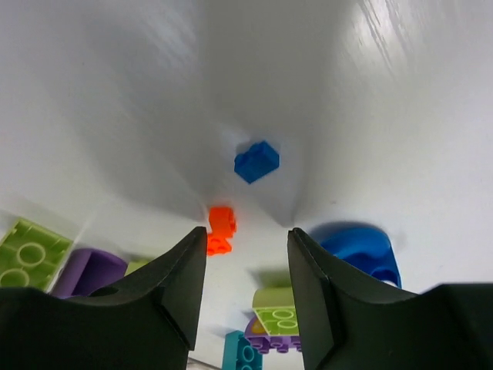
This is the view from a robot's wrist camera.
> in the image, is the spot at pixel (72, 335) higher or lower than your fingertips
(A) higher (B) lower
B
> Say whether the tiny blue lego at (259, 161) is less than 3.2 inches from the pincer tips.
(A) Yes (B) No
A
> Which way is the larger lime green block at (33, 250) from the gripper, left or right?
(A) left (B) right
A
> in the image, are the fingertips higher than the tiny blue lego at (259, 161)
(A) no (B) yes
A
